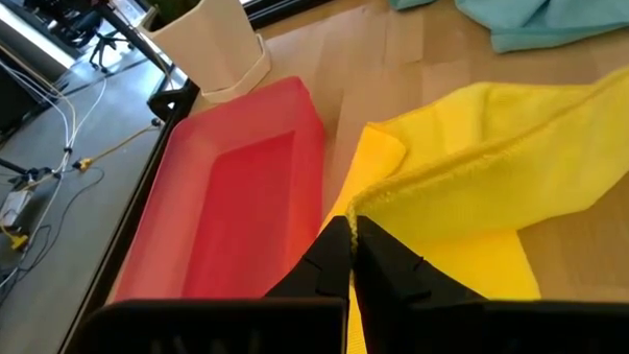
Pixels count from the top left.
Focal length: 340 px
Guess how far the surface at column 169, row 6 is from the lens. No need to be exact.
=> Maybe 43 cm.
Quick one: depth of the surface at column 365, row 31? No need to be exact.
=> Approximately 46 cm.
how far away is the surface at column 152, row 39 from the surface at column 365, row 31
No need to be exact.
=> Around 28 cm, point to point.
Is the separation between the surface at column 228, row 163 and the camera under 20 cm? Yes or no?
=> no
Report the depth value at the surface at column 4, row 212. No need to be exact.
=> Close to 261 cm.
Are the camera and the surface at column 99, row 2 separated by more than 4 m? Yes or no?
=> no
